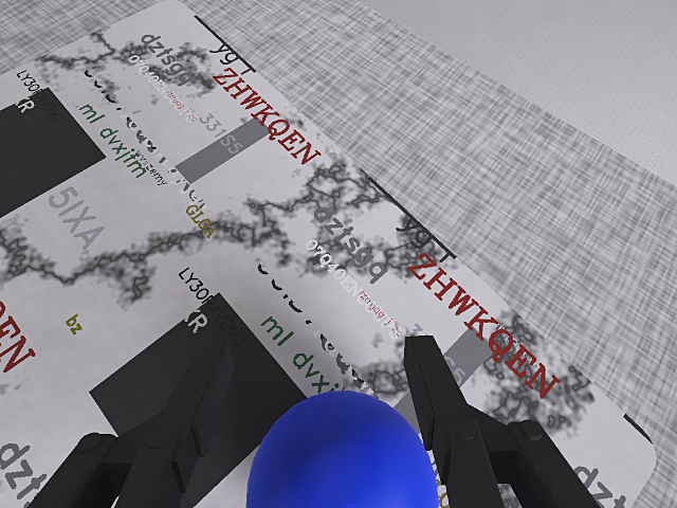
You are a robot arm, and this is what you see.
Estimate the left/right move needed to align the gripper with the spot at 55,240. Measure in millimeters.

140 millimeters to the left to line up with the spot at 55,240.

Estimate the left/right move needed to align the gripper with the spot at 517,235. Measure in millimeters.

112 millimeters to the right to line up with the spot at 517,235.

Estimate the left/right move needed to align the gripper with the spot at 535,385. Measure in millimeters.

104 millimeters to the right to line up with the spot at 535,385.

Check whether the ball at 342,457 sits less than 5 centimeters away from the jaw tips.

Yep.

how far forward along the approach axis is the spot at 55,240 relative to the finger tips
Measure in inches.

Something like 3.5 inches.

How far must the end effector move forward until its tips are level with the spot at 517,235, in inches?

It's 4.1 inches.

